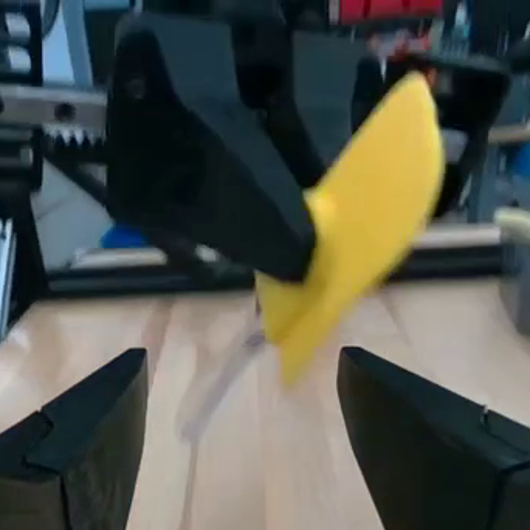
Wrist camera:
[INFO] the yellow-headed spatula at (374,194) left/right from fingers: Right: 2 centimetres.
